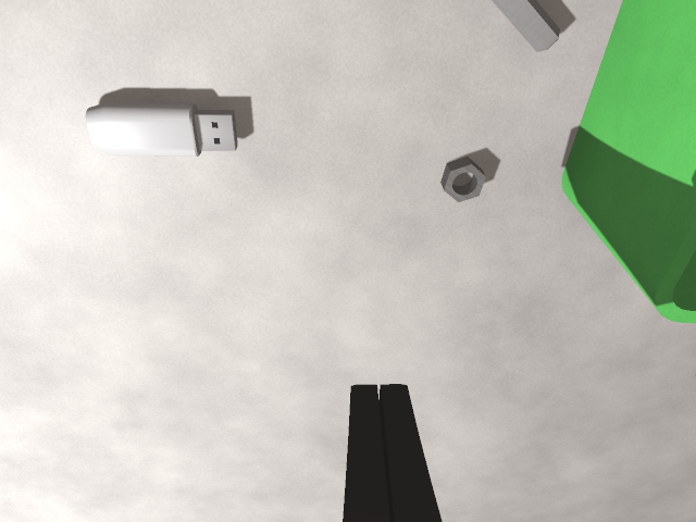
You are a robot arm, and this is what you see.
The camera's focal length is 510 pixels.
So how far away from us is the nut near [467, 188] in this picture? A rough figure will do.
=> 18 cm.
The surface at [502, 413] and the nut near [467, 188]: distance? A rough figure will do.
=> 14 cm.
Say the depth of the surface at [629, 448]. A rough figure will do.
=> 28 cm.
What distance separates the surface at [479, 258] from the camera? A rough figure will do.
=> 20 cm.
I'm wondering how far the surface at [629, 448] is from the surface at [559, 368]. A rough figure will do.
=> 9 cm.
